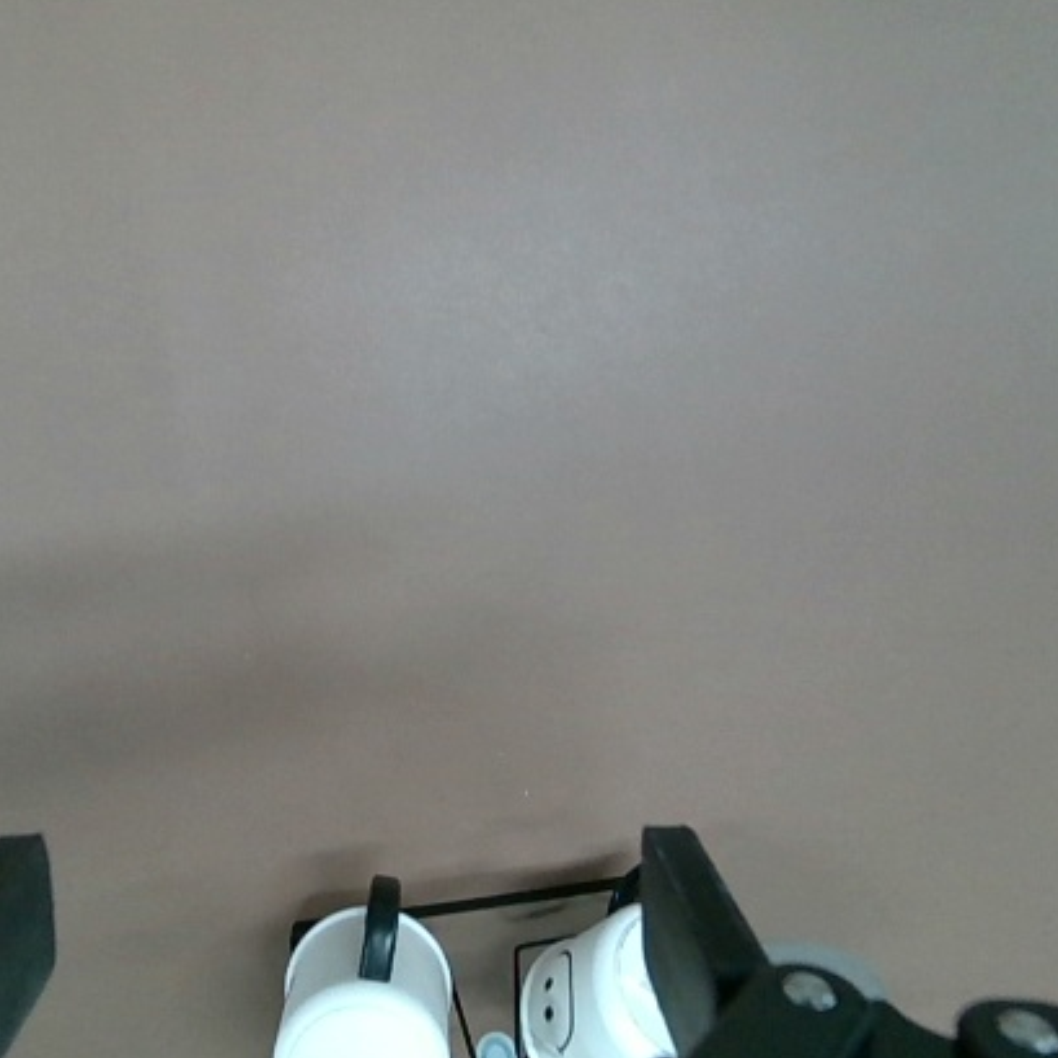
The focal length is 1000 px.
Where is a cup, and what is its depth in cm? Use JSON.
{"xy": [366, 989], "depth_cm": 47.6}
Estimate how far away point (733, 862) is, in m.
0.633
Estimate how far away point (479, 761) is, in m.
0.623
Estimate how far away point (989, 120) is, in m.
0.599
